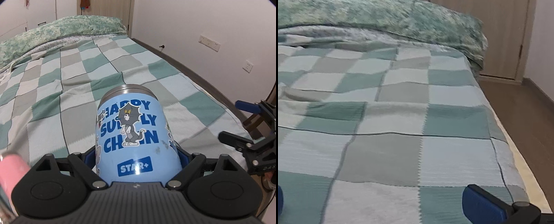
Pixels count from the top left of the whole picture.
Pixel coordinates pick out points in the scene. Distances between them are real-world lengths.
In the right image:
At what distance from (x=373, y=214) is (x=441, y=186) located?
0.266 ft

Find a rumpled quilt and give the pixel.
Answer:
[306,13]

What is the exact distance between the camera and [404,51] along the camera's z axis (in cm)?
78.5

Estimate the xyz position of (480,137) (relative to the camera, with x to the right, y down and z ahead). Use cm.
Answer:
(9.3, 3.6, 38.3)

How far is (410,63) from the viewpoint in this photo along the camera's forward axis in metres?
0.681

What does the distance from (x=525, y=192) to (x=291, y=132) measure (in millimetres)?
331

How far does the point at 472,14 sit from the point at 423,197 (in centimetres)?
196.6

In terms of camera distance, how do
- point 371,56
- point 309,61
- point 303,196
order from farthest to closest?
1. point 371,56
2. point 309,61
3. point 303,196

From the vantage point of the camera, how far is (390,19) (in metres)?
0.879

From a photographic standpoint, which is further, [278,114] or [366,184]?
[278,114]

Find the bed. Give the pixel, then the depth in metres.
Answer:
(373, 120), 0.415 metres

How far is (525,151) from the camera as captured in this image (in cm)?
137.6

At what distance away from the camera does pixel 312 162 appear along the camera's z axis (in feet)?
1.050

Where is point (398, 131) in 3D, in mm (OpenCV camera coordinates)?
(-25, 28, 386)

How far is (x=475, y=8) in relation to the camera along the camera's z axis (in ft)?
6.505

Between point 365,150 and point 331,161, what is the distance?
47 mm

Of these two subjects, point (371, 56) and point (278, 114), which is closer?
point (278, 114)

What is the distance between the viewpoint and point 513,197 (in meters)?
0.273

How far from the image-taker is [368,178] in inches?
11.82
